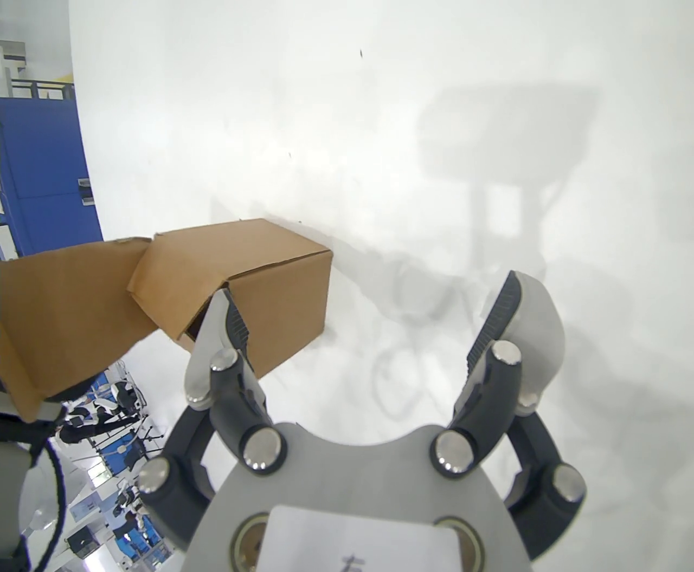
For the log: distance between the spot at column 641, row 331 and the bench near column 380, row 108?
=> They're about 6.3 inches apart.
Is the bench near column 380, row 108 set back farther from the camera than the spot at column 187, row 165?
=> No.
What's the distance to the spot at column 213, row 207 from the camera position?
=> 9.7 inches, roughly.
What's the camera depth reading for the spot at column 250, row 18?
=> 6.5 inches from the camera.
